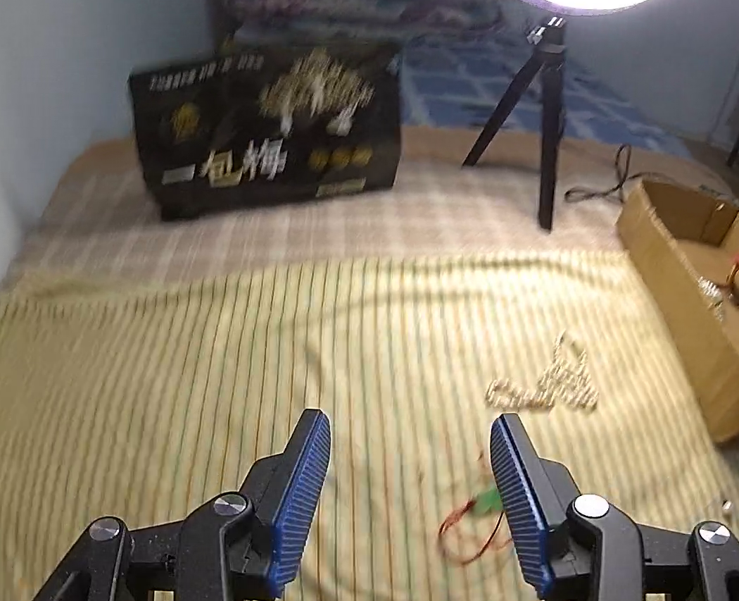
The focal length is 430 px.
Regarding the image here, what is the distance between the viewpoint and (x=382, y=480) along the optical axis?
0.22 meters

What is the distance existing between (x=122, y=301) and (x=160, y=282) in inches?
1.35

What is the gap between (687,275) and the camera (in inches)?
10.19

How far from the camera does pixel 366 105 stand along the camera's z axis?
357 millimetres

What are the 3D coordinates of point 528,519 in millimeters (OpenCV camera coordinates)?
(31, 43, 74)

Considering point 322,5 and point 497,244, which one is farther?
point 322,5

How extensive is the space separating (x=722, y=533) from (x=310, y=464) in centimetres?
9.3

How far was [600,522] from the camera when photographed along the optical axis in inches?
2.56

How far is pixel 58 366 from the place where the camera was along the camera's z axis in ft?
0.83

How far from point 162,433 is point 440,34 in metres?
1.09

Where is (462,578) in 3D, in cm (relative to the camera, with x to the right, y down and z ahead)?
(4.4, 13.9, 18.2)

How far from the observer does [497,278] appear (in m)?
0.33

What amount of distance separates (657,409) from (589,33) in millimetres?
1715

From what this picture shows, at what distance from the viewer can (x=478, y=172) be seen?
455mm

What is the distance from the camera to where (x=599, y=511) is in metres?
0.07

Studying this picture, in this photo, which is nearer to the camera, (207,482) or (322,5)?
(207,482)

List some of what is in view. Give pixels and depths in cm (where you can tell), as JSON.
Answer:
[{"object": "pale beaded chain", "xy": [547, 386]}, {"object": "black printed bag", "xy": [272, 132], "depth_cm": 35.0}]
